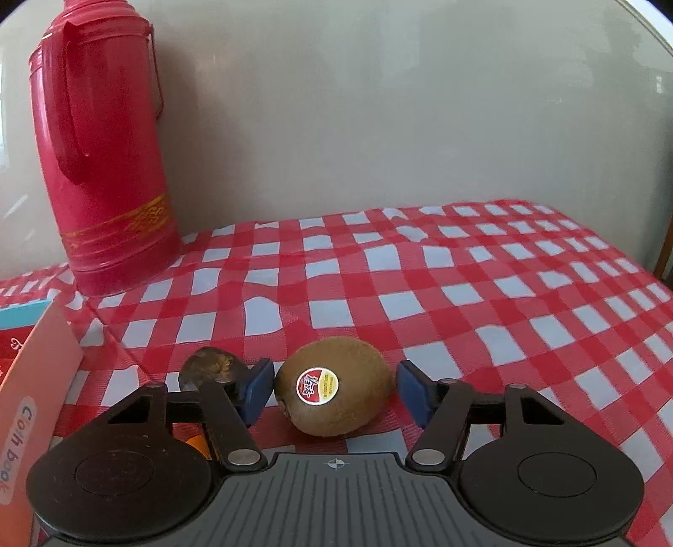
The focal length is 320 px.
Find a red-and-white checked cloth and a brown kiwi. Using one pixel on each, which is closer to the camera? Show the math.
Red-and-white checked cloth: at (491, 295), depth ≈ 24.4 cm
Brown kiwi: at (358, 365), depth ≈ 14.1 cm
Depths: 14.1 < 24.4
Closer to the camera: brown kiwi
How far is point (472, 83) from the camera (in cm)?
34.6
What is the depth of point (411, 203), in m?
0.436
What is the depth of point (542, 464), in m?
0.050
